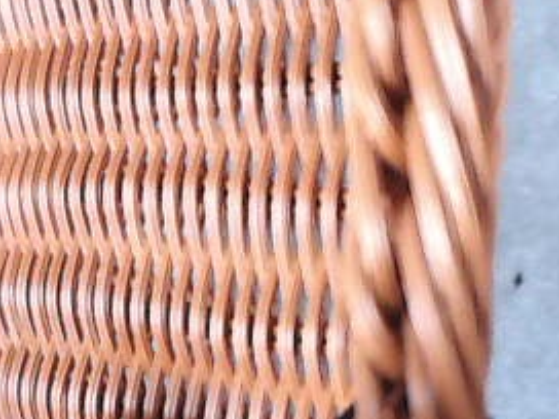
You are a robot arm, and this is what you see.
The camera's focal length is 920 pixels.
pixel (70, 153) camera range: 22.0 centimeters
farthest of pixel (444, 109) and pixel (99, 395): pixel (99, 395)
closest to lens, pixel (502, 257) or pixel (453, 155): pixel (453, 155)
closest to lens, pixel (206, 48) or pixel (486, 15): pixel (486, 15)
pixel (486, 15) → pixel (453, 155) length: 1.4 centimeters
